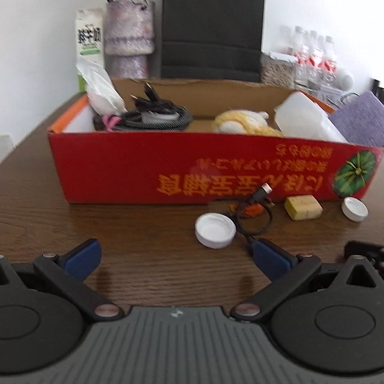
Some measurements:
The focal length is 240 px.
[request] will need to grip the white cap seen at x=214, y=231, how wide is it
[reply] 31 mm
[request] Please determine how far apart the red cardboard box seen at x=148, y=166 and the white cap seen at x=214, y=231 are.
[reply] 71 mm
